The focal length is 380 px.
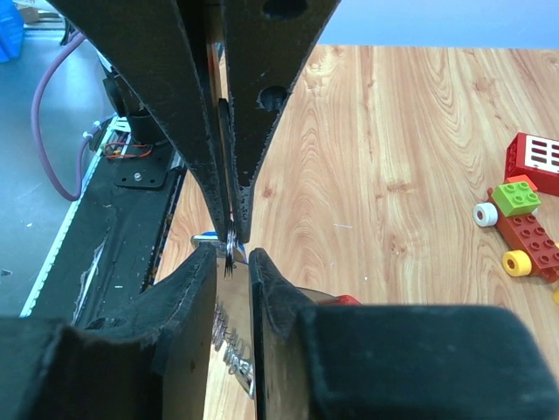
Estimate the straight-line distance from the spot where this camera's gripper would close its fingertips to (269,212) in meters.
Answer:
0.327

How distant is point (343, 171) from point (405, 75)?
0.785 feet

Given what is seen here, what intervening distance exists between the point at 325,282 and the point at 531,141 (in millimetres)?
325

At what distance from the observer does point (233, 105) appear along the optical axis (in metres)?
0.095

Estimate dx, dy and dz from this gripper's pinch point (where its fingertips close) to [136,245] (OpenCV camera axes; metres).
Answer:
(-0.156, 0.026, 0.296)

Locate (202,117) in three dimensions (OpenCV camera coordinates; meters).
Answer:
(-0.021, -0.024, 0.098)

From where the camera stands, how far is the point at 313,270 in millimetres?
430

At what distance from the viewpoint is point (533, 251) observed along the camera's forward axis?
0.416 m

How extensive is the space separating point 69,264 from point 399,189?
42.0 cm

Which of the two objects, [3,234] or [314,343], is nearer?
[314,343]

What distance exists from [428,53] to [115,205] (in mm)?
574

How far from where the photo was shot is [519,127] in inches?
22.17

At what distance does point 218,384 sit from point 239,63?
0.347m

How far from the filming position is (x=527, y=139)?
502 mm

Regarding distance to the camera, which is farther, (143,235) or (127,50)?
(143,235)

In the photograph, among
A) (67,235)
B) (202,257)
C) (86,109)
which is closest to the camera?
(202,257)

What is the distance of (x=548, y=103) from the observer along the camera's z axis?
593 mm

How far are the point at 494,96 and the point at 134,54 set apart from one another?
654 millimetres

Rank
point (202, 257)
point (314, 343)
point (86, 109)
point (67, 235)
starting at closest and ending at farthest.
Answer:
1. point (314, 343)
2. point (202, 257)
3. point (67, 235)
4. point (86, 109)

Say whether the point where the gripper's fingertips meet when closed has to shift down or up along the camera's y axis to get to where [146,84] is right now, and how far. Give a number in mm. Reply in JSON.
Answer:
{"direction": "up", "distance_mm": 46}

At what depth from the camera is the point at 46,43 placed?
0.696m

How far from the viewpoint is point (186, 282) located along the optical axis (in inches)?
3.99

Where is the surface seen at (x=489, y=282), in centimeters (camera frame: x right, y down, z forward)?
(22.7, 7.8, 42.6)

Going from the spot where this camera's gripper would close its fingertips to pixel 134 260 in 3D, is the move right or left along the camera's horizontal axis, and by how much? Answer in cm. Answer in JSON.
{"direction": "left", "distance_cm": 15.4}

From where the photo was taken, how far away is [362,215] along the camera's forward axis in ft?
1.555

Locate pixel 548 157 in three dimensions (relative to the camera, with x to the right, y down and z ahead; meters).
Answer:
(0.329, -0.064, 0.485)

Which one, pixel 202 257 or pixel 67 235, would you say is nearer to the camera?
pixel 202 257
